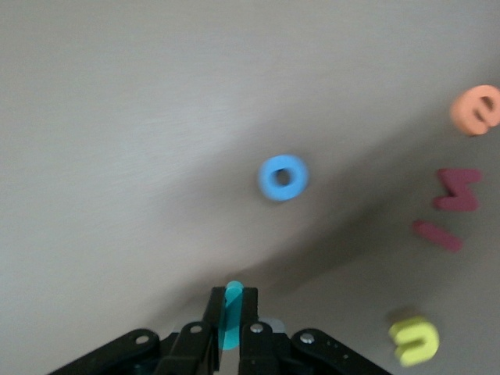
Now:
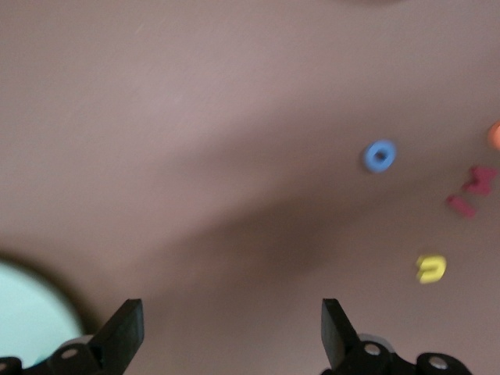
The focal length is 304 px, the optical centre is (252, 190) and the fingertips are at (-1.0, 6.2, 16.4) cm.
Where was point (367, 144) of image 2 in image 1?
[257, 165]
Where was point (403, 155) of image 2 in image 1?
[320, 170]
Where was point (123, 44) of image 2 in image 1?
out of view
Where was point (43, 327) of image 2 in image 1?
out of view
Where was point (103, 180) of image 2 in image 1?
out of view
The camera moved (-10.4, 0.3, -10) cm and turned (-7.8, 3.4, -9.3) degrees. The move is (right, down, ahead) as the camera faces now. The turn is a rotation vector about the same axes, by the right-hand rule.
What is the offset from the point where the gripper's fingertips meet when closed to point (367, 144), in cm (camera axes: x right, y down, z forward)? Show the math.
In image 1: (257, 165)
Lens distortion: small
With the camera's turn undone = (257, 165) rotated by (7.8, -3.4, 9.3) degrees = (246, 122)
Shift in x = 246 - 367 = -121 px
Pixels from centre = 246 - 252 = -6 px
Depth = (focal length * move right - pixels from centre * move ahead) / shift = (304 * (-10.4) - (-6) * (-10)) / (-121) = (-3161.6 - 60) / (-121) = -3221.6 / (-121) = 26.6 cm
Right of the camera = (x - centre x) * depth / focal length = (367 - 252) * 26.6 / 304 = 10.1 cm
Down from the camera = (y - centre y) * depth / focal length = (144 - 190) * 26.6 / 304 = -4.0 cm
Offset = (right, down, depth) - fingertips = (10.1, -4.0, 26.6) - (-1.0, 6.2, 16.4) = (11.1, -10.2, 10.2) cm
Is that point where the fingertips would close? no
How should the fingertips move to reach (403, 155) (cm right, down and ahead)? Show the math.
In image 1: (320, 170)
Lens distortion: small
With the camera's turn undone = (320, 170) rotated by (7.8, -3.4, 9.3) degrees = (308, 138)
Shift in x = 308 - 403 = -95 px
Pixels from centre = 308 - 252 = 56 px
Depth = (focal length * move right - pixels from centre * move ahead) / shift = (304 * (-10.4) - 56 * (-10)) / (-95) = (-3161.6 - (-560)) / (-95) = -2601.6 / (-95) = 27.4 cm
Right of the camera = (x - centre x) * depth / focal length = (403 - 252) * 27.4 / 304 = 13.6 cm
Down from the camera = (y - centre y) * depth / focal length = (155 - 190) * 27.4 / 304 = -3.2 cm
Offset = (right, down, depth) - fingertips = (13.6, -3.2, 27.4) - (-1.0, 6.2, 16.4) = (14.6, -9.4, 11.0) cm
Is that point where the fingertips would close? no
